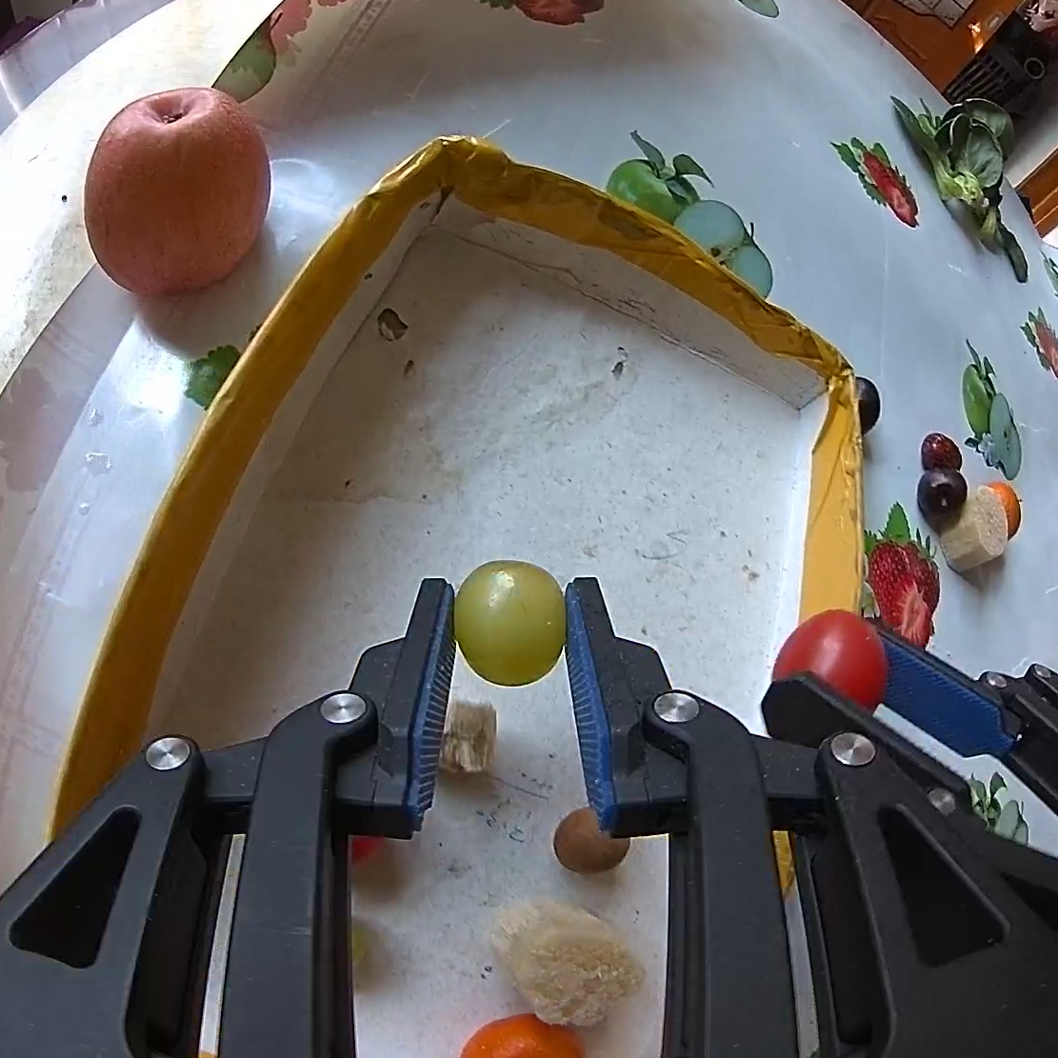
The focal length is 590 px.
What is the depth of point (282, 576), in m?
0.158
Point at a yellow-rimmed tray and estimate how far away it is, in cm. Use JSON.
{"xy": [309, 316], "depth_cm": 14.9}
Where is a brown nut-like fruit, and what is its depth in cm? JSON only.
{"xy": [585, 842], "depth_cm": 13.3}
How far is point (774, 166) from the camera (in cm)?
27.3
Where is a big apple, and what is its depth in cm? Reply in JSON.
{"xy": [177, 189], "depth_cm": 14.4}
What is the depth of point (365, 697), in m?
0.082
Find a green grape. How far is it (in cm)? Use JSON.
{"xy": [509, 623], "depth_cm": 11.3}
